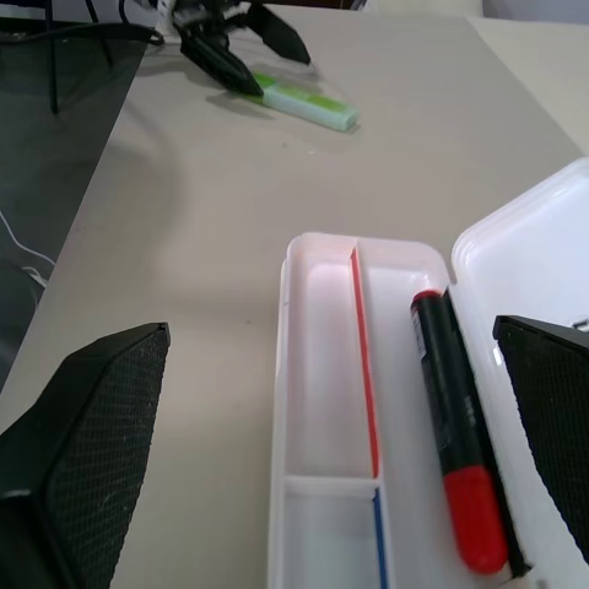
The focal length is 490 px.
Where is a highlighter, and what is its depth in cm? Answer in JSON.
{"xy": [304, 103], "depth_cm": 39.2}
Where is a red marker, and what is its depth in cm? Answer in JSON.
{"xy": [458, 443], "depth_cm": 19.8}
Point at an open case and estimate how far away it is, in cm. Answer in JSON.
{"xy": [425, 406], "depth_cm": 22.2}
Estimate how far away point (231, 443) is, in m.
0.201
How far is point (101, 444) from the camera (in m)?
0.067
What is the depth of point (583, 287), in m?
0.219
